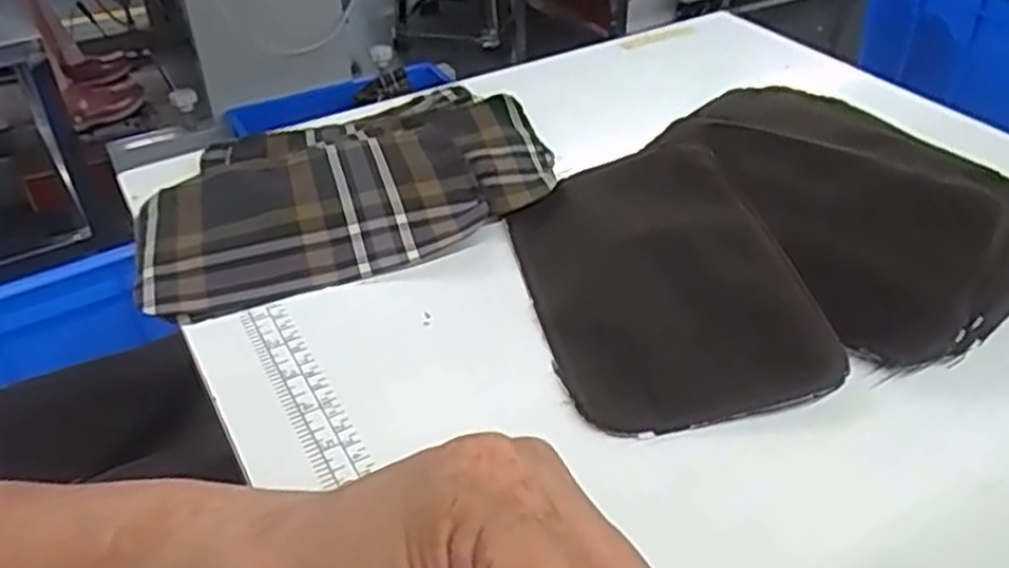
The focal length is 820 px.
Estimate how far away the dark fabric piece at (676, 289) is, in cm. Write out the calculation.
Edge pixels: (635, 154), (731, 420)
Physical span ~ 14.7 cm
Span in pixels = sqrt((731 - 635)**2 + (420 - 154)**2) = 283 px
Distance from the camera = focal length * physical span / span in pixels = 820 * 14.7 / 283 = 42.6 cm
